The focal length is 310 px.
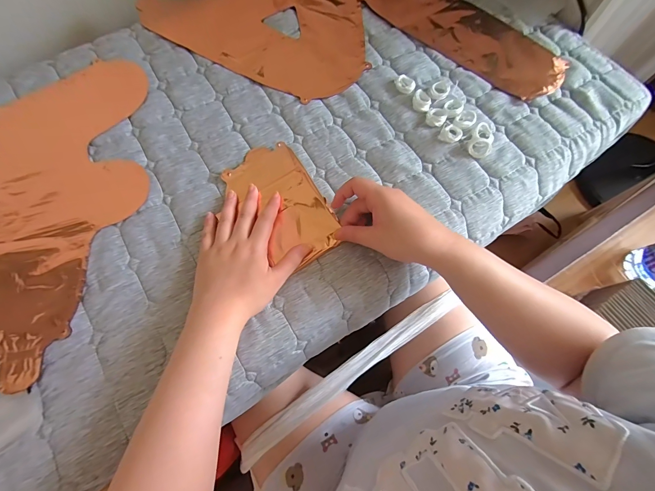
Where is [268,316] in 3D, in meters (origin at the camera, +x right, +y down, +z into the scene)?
(-0.069, 0.083, 0.365)

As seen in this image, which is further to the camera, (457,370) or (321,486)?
(457,370)

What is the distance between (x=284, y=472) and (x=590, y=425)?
16.93 inches

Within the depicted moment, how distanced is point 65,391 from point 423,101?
56.6 cm

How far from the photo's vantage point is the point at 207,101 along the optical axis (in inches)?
18.53

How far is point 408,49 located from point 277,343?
1.591ft

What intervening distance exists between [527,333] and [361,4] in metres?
0.560

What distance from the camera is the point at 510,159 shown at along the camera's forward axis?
1.390 ft

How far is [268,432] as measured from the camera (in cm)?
50.3

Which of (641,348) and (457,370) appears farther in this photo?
(457,370)

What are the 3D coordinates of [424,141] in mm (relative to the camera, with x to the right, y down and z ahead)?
(138, -147, 435)

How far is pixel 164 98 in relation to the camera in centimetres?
47.0

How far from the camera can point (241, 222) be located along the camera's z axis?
1.269 ft

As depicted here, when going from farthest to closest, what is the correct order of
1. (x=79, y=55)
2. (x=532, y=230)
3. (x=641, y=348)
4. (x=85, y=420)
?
(x=532, y=230) → (x=79, y=55) → (x=85, y=420) → (x=641, y=348)

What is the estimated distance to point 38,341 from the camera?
353 mm

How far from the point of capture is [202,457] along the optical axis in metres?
0.290

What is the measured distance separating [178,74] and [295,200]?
0.291 meters

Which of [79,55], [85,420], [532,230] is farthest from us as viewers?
[532,230]

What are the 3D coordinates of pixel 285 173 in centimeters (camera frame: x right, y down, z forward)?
(-5.7, -9.9, 42.2)

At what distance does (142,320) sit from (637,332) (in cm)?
51.4

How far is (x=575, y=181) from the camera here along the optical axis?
4.068 feet

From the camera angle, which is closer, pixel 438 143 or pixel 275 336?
pixel 275 336

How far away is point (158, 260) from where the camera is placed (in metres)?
0.389
